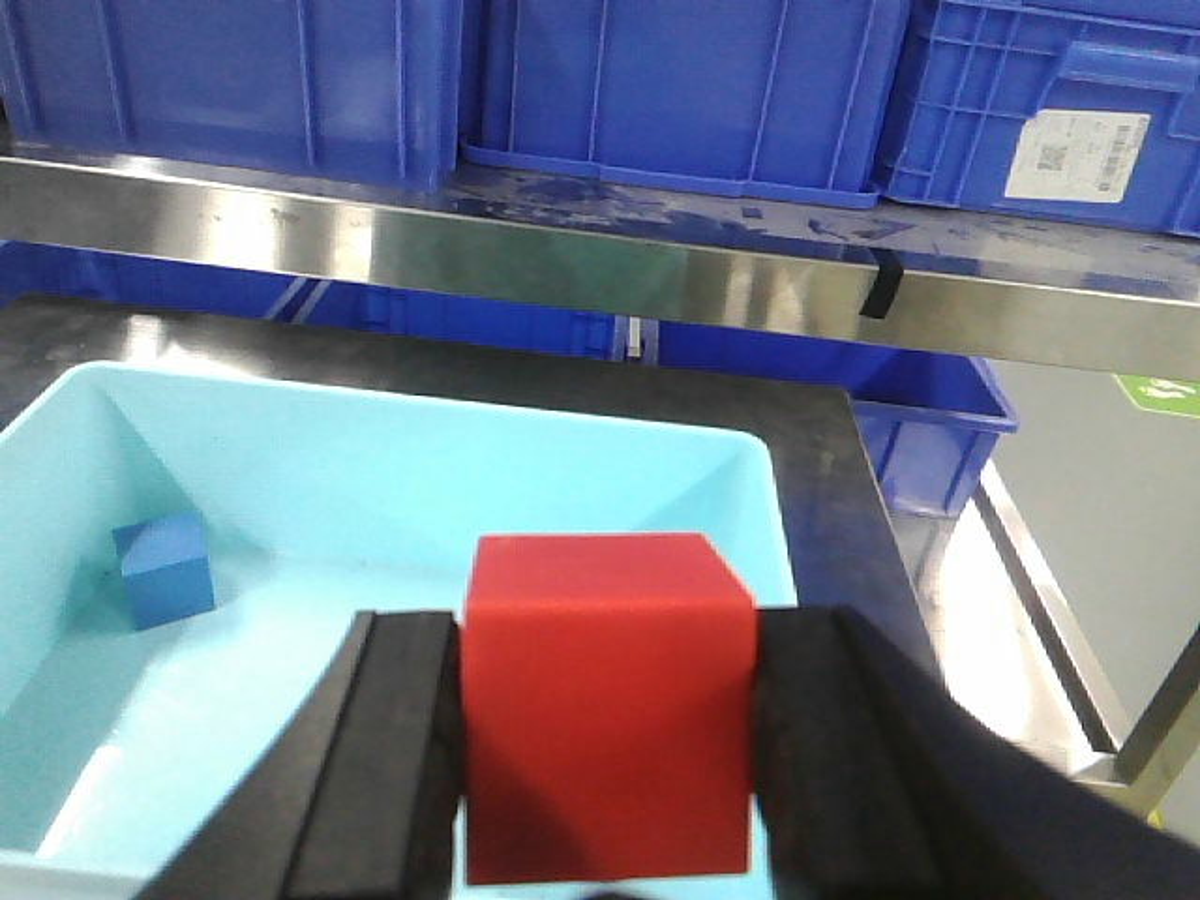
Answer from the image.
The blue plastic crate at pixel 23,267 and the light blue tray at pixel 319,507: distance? about 109.5 cm
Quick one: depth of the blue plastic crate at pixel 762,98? about 73.5 cm
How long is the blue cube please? about 4.6 cm
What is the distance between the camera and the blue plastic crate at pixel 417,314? about 125.5 cm
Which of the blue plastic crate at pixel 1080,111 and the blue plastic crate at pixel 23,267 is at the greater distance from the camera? the blue plastic crate at pixel 23,267
